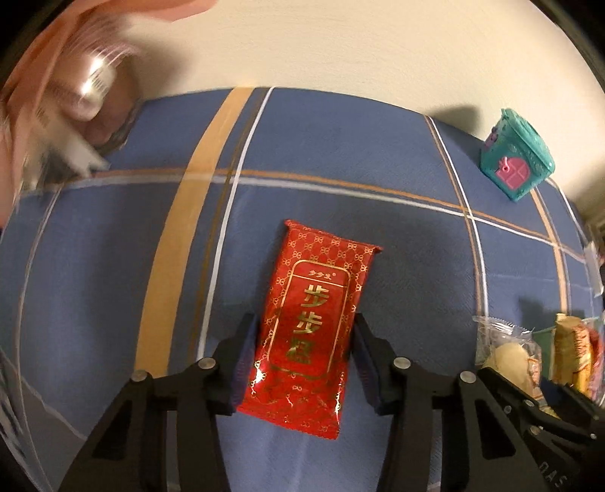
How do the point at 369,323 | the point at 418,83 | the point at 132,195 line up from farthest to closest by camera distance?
1. the point at 418,83
2. the point at 132,195
3. the point at 369,323

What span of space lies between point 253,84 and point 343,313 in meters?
0.263

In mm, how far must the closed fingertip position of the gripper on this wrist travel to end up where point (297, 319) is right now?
29

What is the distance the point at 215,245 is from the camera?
135 millimetres

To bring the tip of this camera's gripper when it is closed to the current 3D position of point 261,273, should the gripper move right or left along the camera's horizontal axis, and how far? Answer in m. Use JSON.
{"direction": "left", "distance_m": 0.023}

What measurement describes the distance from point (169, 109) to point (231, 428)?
302mm

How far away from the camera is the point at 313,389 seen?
0.090 m

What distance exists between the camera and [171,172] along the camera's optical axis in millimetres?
156

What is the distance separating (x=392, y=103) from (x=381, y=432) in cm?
31.9

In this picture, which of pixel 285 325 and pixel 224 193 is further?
pixel 224 193

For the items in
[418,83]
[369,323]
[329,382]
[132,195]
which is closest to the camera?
[329,382]

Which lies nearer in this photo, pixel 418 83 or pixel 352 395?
pixel 352 395

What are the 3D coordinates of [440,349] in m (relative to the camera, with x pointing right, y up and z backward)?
(0.088, -0.057, -0.120)

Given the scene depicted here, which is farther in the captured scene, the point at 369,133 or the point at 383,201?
the point at 369,133

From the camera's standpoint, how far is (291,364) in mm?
94

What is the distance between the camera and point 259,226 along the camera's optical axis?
142 millimetres

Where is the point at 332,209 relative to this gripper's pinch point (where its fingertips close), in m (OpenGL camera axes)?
(0.021, 0.068, -0.020)

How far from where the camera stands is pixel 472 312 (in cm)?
13.0

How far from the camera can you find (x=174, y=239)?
0.440ft

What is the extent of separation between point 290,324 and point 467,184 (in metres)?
0.216

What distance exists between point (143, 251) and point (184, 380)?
0.105 metres

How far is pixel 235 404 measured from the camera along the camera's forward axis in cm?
6.1

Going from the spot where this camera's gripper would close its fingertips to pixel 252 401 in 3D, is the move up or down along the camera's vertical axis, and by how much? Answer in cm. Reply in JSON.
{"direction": "down", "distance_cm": 2.7}

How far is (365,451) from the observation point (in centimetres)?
9.5

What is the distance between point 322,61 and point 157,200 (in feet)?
0.715

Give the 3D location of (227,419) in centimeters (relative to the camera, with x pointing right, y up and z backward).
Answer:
(-3.9, -8.4, -9.7)

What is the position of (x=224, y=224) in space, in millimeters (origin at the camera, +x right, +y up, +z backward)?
(-49, 22, -140)
